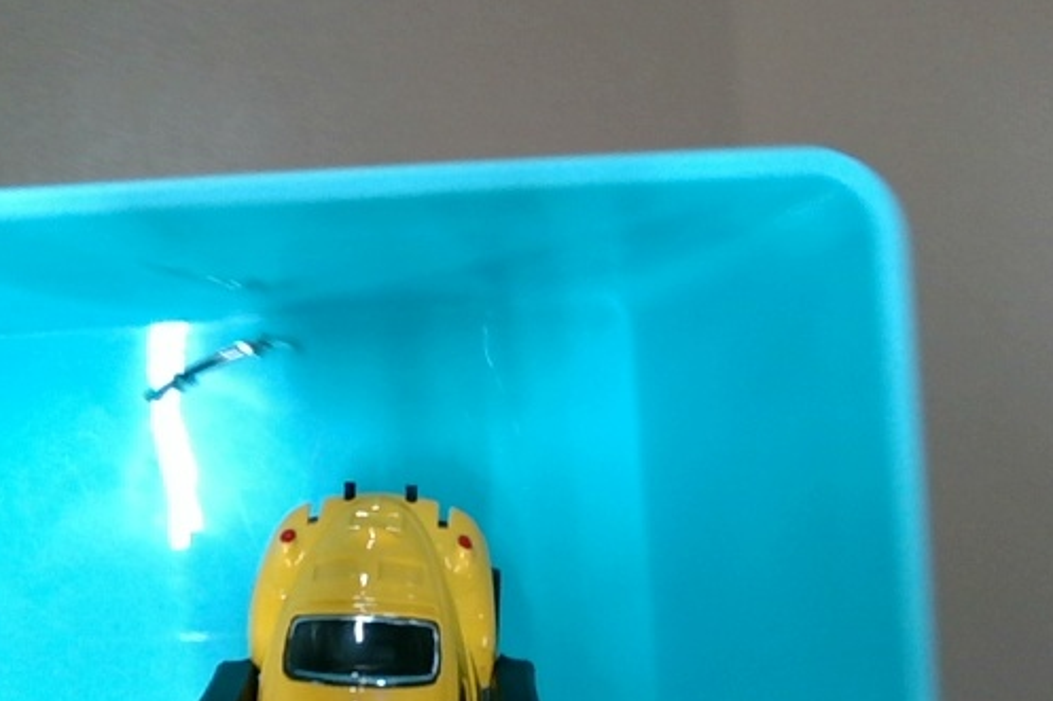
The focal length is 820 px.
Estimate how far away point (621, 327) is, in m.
0.217
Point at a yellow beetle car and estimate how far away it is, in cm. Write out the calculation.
Position in the image: (371, 627)
Endpoints: (259, 689), (488, 689)
Size in the image = 488 - 259 = 229 px
Real size ≈ 4.0 cm
Depth = focal length · real size / size in the image = 820 · 4.0 / 229 = 14.3 cm
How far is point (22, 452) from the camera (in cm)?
20.3
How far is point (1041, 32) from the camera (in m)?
0.227
